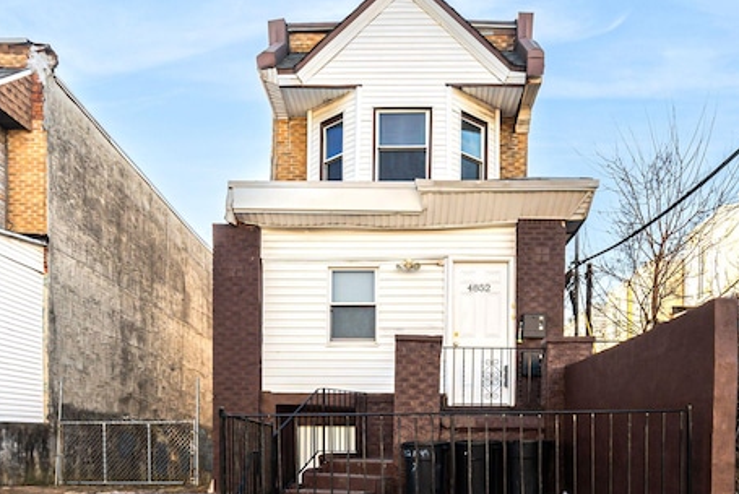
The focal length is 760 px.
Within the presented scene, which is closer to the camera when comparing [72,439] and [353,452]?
[353,452]

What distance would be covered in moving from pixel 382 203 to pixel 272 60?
10.9 ft

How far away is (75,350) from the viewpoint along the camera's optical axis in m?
17.0

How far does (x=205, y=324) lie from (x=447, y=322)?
19700mm

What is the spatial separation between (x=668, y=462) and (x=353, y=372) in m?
6.18

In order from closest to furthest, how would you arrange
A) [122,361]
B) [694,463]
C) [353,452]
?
[694,463]
[353,452]
[122,361]

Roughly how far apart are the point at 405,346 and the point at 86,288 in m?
10.9

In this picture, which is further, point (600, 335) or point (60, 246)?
point (600, 335)

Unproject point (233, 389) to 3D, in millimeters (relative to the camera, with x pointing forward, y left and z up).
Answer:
(11179, 1975, -2070)

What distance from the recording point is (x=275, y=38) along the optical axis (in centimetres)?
1353

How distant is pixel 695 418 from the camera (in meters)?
5.29

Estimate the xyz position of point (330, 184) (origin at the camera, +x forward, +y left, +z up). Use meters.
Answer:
(10.93, 0.54, 0.88)

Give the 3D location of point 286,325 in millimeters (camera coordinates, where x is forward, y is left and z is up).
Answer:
(11521, 1234, -1185)

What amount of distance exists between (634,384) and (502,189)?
4.41m

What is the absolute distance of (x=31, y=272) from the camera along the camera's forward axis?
15451 millimetres

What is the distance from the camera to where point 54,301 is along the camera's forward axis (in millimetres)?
16052

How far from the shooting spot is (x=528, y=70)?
12.1 metres

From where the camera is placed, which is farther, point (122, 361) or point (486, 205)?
point (122, 361)

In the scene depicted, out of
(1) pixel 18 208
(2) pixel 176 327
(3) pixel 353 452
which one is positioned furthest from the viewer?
(2) pixel 176 327

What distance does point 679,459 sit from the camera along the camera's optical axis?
18.2 feet

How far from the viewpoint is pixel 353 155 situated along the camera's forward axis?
12.4 metres

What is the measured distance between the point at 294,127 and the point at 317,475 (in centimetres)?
656

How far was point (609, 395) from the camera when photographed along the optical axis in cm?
740
